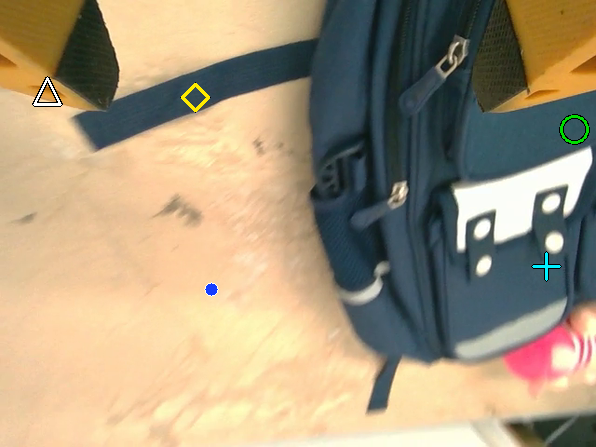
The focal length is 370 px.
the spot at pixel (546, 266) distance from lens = 0.296 m
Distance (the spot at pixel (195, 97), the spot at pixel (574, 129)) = 0.245 m
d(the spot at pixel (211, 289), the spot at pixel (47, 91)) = 0.240 m
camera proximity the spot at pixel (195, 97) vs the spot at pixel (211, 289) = the spot at pixel (195, 97)
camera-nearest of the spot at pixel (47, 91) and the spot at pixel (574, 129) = the spot at pixel (47, 91)
